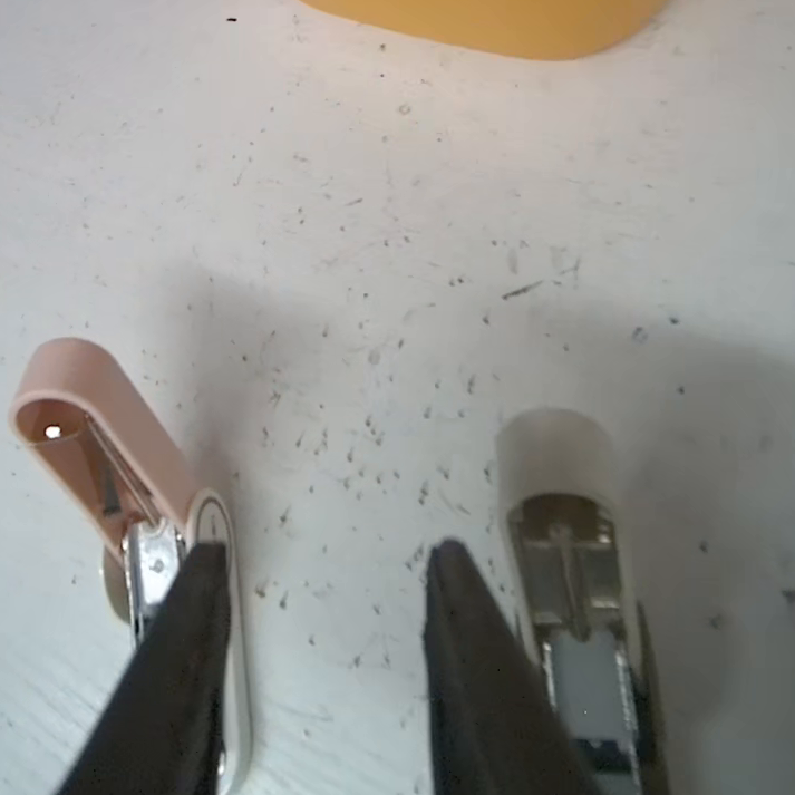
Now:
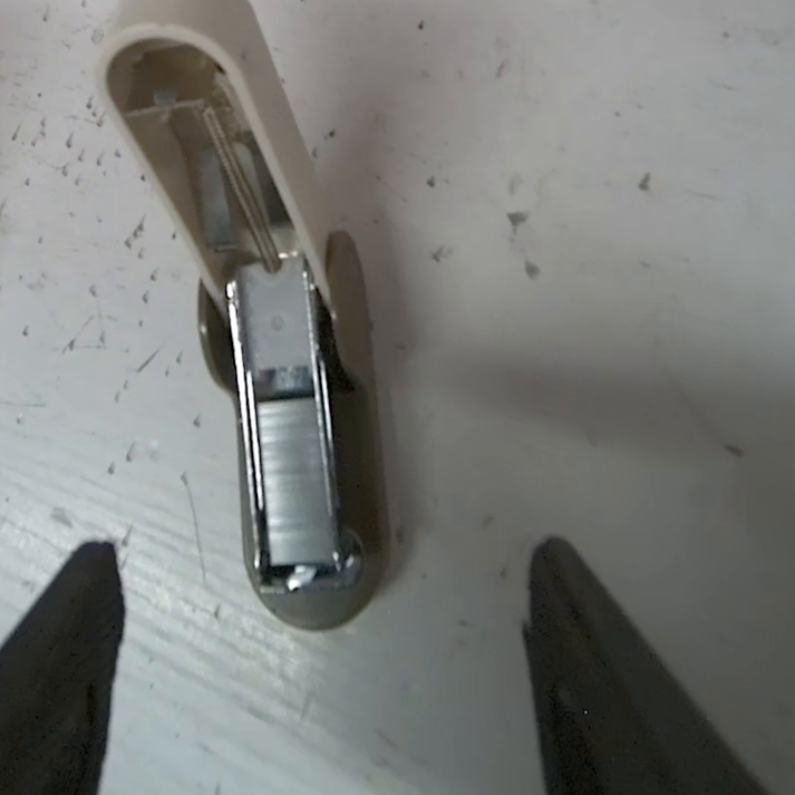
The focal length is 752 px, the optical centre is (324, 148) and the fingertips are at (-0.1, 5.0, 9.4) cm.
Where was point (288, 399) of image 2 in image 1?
[602, 771]
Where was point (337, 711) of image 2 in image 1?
out of view
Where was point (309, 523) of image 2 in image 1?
out of view
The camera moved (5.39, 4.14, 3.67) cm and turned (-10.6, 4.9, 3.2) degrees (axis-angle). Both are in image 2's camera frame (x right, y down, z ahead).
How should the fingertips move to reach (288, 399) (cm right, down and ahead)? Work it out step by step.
Same point in image 1: (602, 771)
Lens distortion: small
Without the rotation = (602, 771) rotated by (10.6, -4.9, -3.2) degrees = (529, 541)
Shift in x = 529 − 288 = 241 px
Pixels from centre = 529 − 324 = 205 px
Depth = (focal length × move right − pixels from centre × move ahead) ÷ shift = (752 × 5.39 − 205 × 3.67) ÷ 241 = (4053.28 − 752.35) ÷ 241 = 3300.93 ÷ 241 = 13.7 cm
Right of the camera ≈ -0.7 cm
Down from the camera ≈ 4.3 cm
From the fingertips = (right, down, depth) − fingertips = (-0.7, 4.3, 13.7) − (-0.1, 5.0, 9.4) = (-0.6, -0.7, 4.3) cm
Between the fingers? no
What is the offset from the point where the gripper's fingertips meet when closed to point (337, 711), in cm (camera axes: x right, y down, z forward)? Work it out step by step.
Same point in image 1: out of view, so can't triangulate
Estimated depth ≈ 14.0 cm
Right of the camera ≈ 0.2 cm
Down from the camera ≈ 9.9 cm
From the fingertips = (right, down, depth) − fingertips = (0.2, 9.9, 14.0) − (-0.1, 5.0, 9.4) = (0.3, 4.9, 4.6) cm
Between the fingers? no
